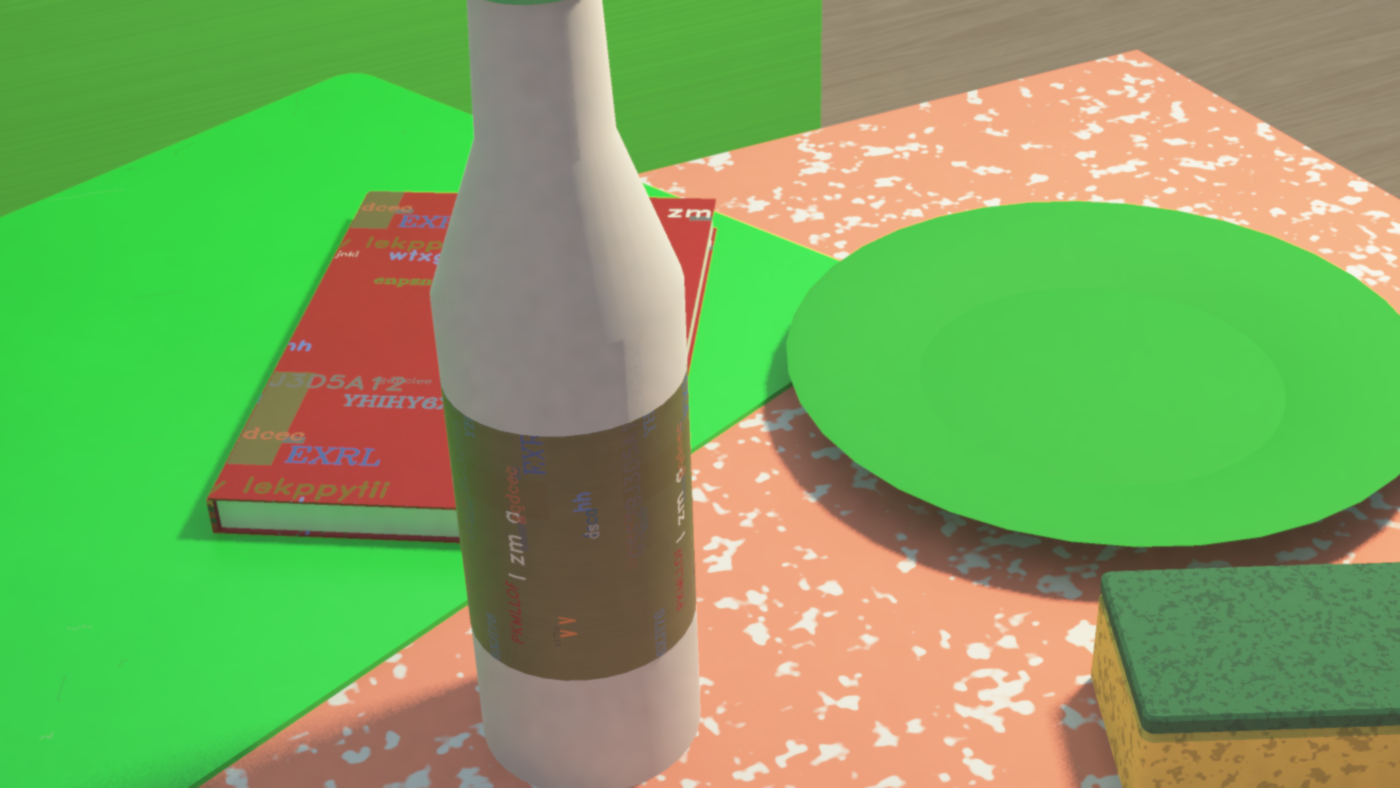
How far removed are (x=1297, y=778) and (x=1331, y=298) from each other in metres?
0.242

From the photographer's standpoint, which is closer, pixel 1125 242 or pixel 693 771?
pixel 693 771

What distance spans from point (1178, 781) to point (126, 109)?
0.732 meters

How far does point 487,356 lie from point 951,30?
2240 millimetres

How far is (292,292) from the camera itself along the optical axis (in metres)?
0.722

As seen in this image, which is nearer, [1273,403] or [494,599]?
[494,599]

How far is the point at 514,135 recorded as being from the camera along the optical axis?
414mm

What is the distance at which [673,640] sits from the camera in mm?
490

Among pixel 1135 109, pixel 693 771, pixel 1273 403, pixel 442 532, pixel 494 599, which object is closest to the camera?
pixel 494 599

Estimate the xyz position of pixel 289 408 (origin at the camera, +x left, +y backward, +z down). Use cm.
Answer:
(13.5, -63.1, 0.5)

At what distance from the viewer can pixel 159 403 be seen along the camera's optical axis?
26.02 inches

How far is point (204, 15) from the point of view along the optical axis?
1014 millimetres

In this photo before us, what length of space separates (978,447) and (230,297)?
0.953 ft

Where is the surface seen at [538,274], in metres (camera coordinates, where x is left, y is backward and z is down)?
(0.036, -0.423, -0.026)

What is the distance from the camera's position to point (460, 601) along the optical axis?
568 millimetres

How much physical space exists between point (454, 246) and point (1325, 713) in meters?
0.239

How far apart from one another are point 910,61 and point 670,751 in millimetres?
2084

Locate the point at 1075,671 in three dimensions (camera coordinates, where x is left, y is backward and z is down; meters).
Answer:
(-0.106, -0.538, 0.078)

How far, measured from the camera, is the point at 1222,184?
77.7cm

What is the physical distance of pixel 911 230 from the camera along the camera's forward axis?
28.18 inches

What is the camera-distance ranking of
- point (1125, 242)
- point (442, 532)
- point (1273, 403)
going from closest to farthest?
point (442, 532)
point (1273, 403)
point (1125, 242)

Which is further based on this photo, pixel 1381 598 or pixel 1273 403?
pixel 1273 403

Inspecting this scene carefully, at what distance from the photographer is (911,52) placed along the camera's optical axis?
252.8 cm
